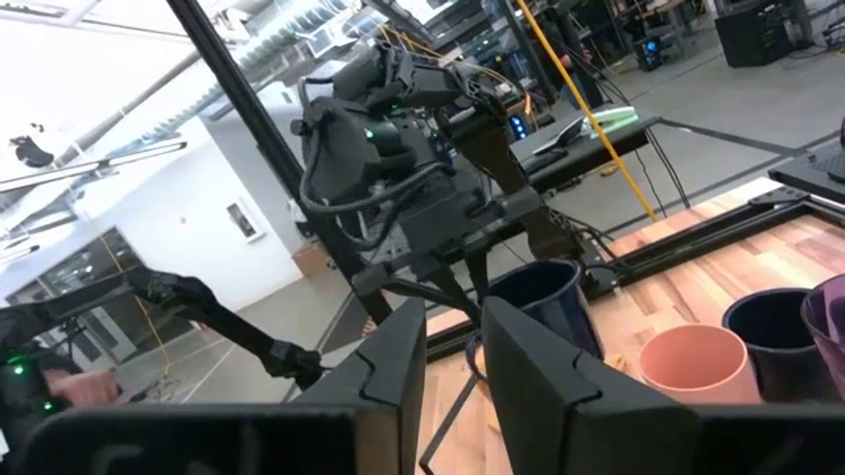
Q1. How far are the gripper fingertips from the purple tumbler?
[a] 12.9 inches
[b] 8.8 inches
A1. a

